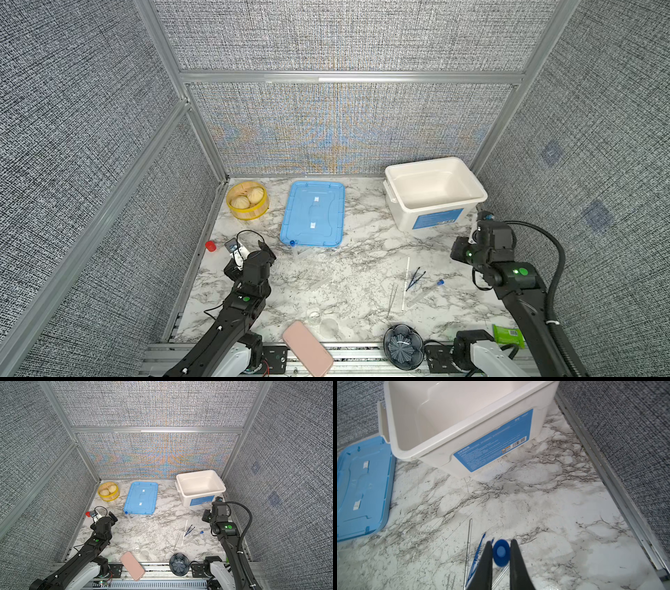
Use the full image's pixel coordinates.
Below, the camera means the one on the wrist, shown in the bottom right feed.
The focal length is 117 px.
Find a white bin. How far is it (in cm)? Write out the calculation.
Location: (437, 460)
Opposite edges: (378, 429), (541, 429)
Size in the image = 541 − 378 = 163 px
Real size ≈ 33.8 cm
Depth = focal length × real size ÷ size in the image = 117 × 33.8 ÷ 163 = 24.3 cm
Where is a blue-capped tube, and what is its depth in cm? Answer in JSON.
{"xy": [501, 552], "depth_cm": 8.7}
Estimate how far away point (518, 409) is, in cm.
21.0
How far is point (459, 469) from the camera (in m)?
0.29
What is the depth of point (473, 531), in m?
0.29
